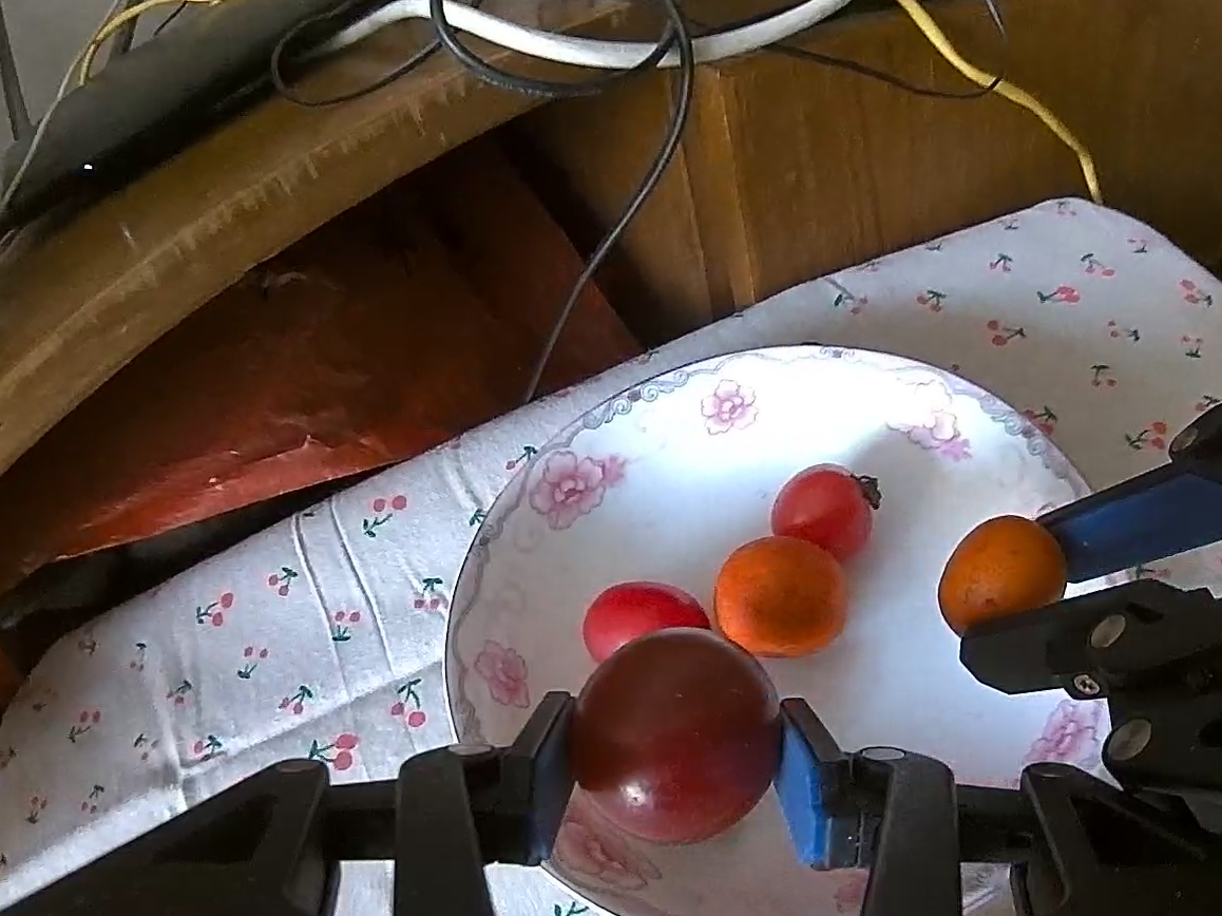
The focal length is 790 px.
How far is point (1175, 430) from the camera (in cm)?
23.8
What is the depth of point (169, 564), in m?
0.28
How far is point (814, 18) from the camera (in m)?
0.20
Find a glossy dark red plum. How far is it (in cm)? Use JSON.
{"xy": [673, 735], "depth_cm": 13.3}
